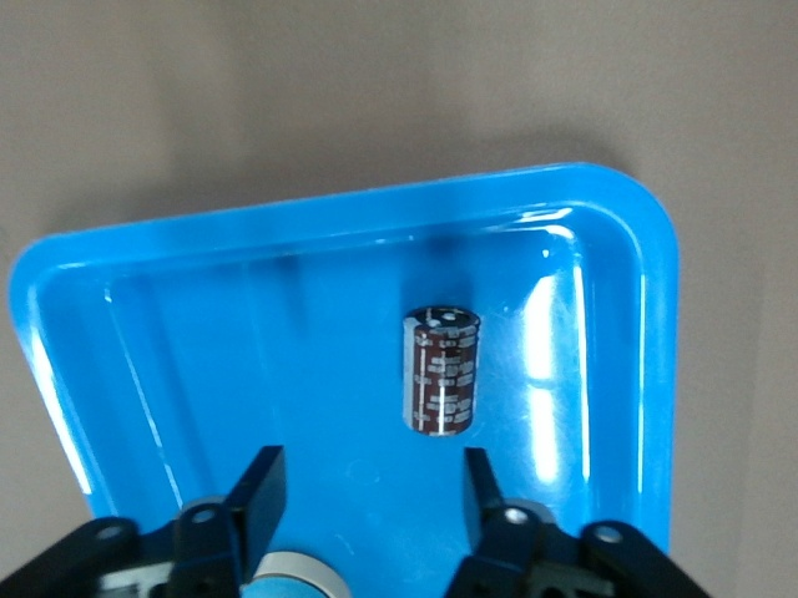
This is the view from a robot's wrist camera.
What width must the gripper clear to close on the capacitor at 440,371?
[A] 2.8 cm [B] 1.4 cm
=> A
Longest visible extent of the capacitor at 440,371?
[A] 2.7 cm [B] 1.5 cm [C] 5.1 cm
=> C
